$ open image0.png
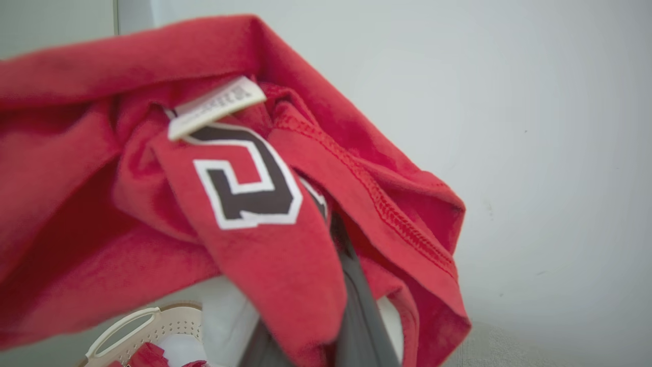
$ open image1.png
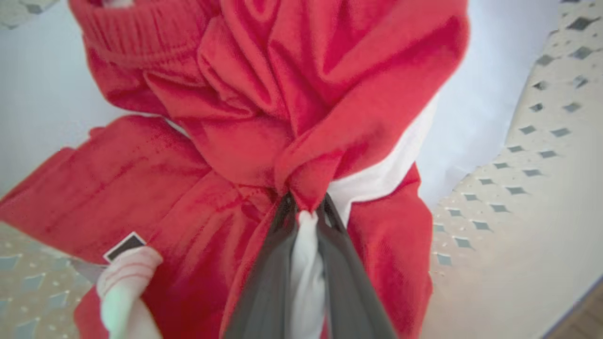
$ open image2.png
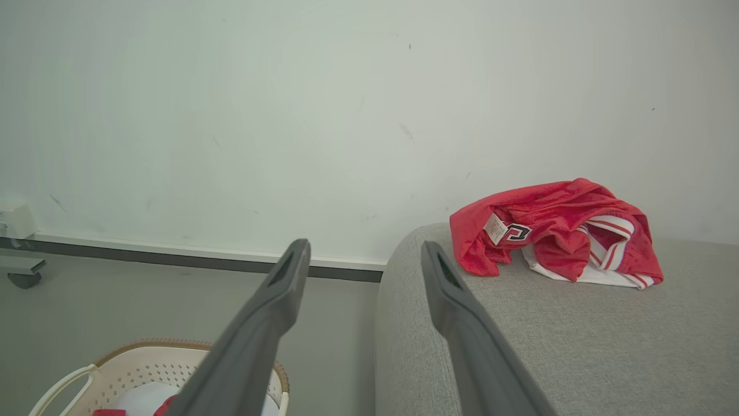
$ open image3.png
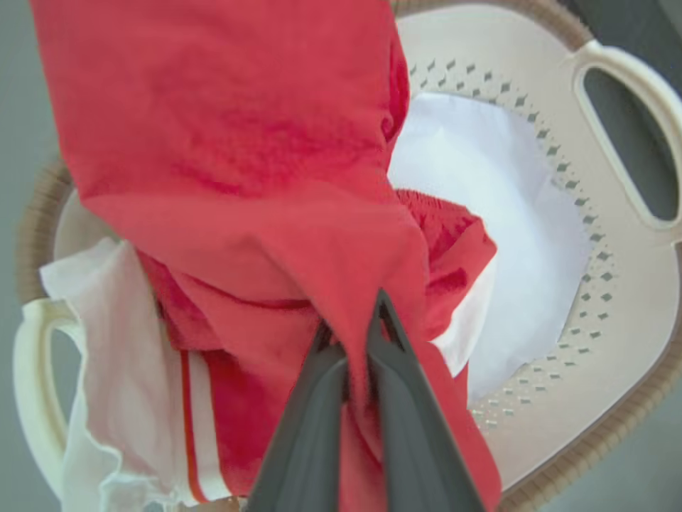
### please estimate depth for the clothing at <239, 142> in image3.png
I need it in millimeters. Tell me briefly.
Roughly 159 millimetres.

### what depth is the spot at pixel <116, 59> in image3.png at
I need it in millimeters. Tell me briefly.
It's roughly 135 millimetres from the lens.

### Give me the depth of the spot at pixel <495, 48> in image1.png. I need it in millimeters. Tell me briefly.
214 millimetres or so.

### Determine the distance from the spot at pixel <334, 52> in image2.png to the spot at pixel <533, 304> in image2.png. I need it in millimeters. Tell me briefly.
The distance is about 555 millimetres.

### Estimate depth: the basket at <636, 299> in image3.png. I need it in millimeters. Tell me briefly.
194 millimetres, roughly.

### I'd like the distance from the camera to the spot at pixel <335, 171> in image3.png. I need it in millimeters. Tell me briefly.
The depth is 170 millimetres.

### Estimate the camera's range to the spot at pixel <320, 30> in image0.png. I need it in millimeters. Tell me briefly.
That's 424 millimetres.

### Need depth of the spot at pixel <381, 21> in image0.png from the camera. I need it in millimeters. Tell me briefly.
It's roughly 423 millimetres from the lens.

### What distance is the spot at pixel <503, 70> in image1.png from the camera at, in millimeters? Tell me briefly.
Depth: 222 millimetres.

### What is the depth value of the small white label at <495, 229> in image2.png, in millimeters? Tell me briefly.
I'd say 320 millimetres.

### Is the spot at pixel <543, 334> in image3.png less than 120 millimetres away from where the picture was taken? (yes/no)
no

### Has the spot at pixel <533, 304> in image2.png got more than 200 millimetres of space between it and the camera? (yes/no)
yes

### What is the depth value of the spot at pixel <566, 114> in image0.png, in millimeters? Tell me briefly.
That's 398 millimetres.

